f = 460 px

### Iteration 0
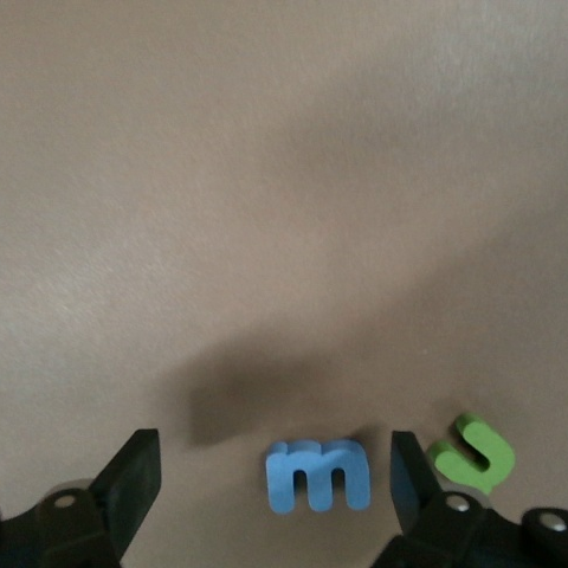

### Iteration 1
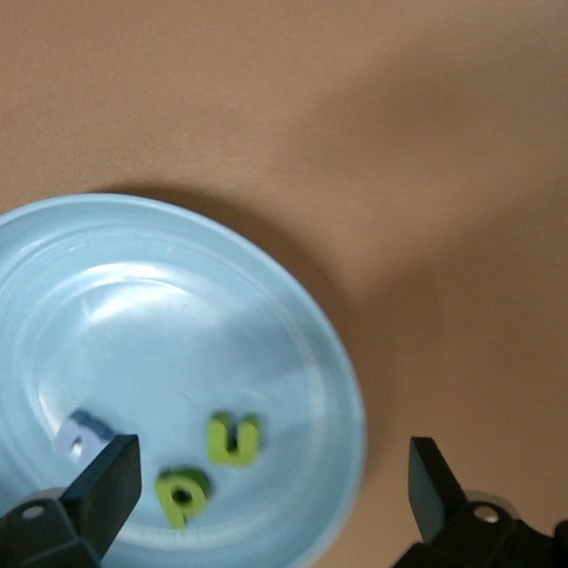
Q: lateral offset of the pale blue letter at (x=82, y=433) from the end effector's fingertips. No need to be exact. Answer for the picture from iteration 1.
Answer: Left by 9 centimeters
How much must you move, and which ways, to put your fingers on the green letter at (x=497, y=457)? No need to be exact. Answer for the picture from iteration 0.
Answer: Right by 8 centimeters, up by 0 centimeters and back by 0 centimeters
